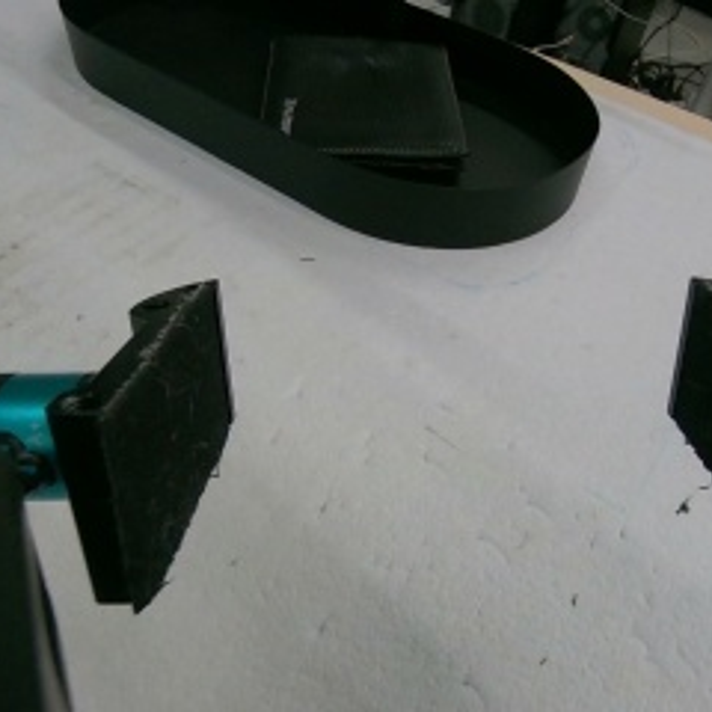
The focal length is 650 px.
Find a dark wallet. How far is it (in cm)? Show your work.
Position in the image: (360, 93)
Endpoints: (264, 92), (458, 111)
Span in the image = sqrt((458 - 264)^2 + (111 - 92)^2) = 195 px
Physical span: about 9.5 cm
Distance = focal length * physical span / span in the image = 650 * 9.5 / 195 = 31.7 cm
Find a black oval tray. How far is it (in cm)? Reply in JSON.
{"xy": [170, 54], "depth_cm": 35.6}
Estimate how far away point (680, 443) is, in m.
0.212
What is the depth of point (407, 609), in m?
0.166
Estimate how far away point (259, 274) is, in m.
0.244
